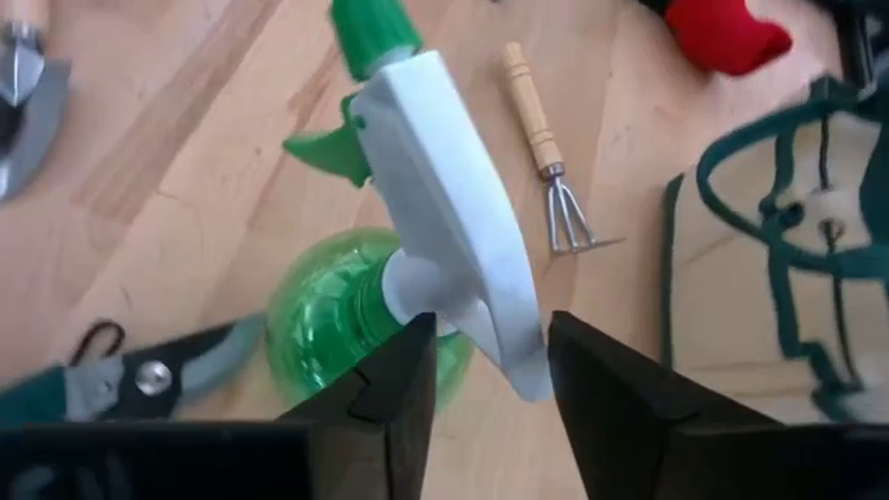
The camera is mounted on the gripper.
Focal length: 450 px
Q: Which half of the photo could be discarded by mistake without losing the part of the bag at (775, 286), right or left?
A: Left
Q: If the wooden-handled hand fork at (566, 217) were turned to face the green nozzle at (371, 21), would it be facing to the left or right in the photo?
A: Left
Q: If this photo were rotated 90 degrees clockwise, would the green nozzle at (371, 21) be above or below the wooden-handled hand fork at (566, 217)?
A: Above
